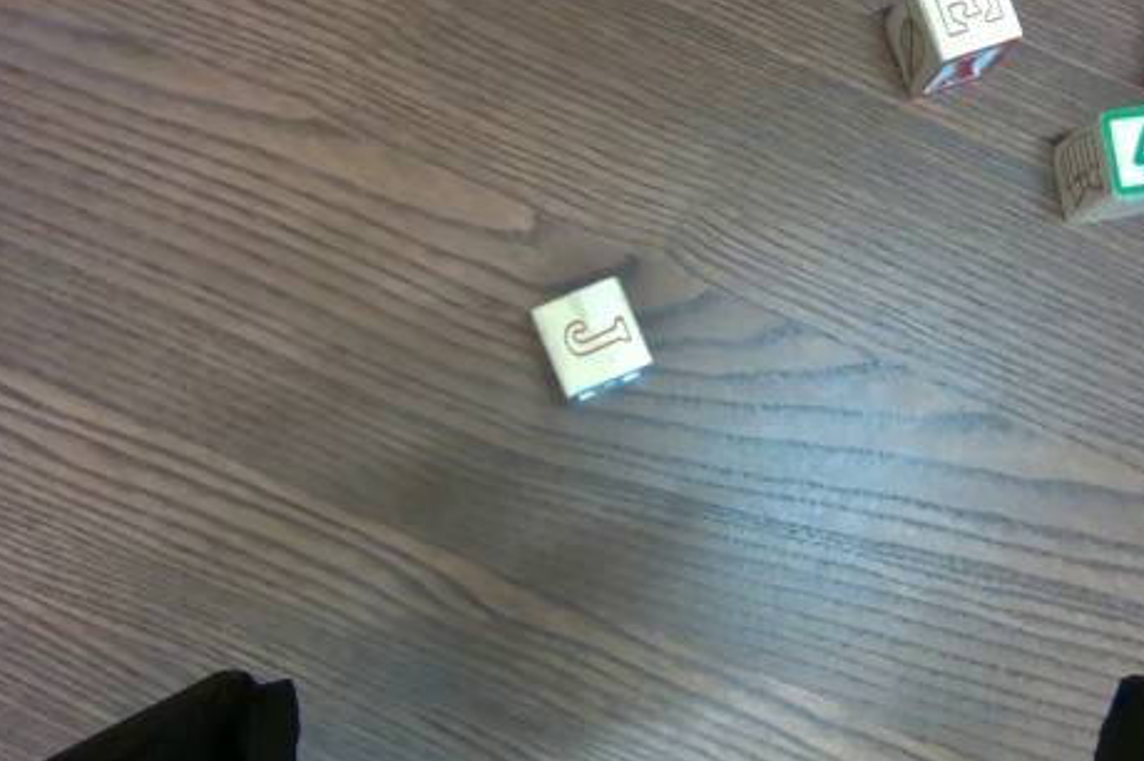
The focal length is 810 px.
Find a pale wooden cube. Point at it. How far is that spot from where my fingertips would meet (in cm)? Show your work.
Where the fingertips would meet: at (659, 722), depth ≈ 9.5 cm
Pale wooden cube: at (590, 332), depth ≈ 25.6 cm
Ahead = object depth - fingertip depth = 25.6 - 9.5 = 16.1 cm
Right of the fingertips ≈ -2.3 cm
Down from the fingertips ≈ -6.7 cm
Straight-line distance = √(ahead² + right² + down²) = √(16.1² + (-2.3)² + (-6.7)²) = 17.6 cm
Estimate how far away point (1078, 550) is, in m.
0.293
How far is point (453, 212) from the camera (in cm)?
28.5
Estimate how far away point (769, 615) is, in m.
0.285
